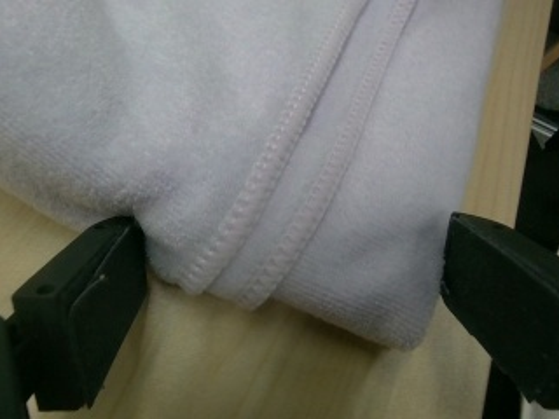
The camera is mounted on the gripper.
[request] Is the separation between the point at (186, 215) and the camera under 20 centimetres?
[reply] Yes
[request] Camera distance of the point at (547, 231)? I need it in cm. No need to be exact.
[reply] 21 centimetres
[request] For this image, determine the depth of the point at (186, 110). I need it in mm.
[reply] 87 millimetres
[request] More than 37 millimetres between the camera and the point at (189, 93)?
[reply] Yes
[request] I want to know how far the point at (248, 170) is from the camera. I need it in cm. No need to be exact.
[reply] 8 centimetres
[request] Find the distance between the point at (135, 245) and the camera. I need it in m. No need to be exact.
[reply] 0.08 metres
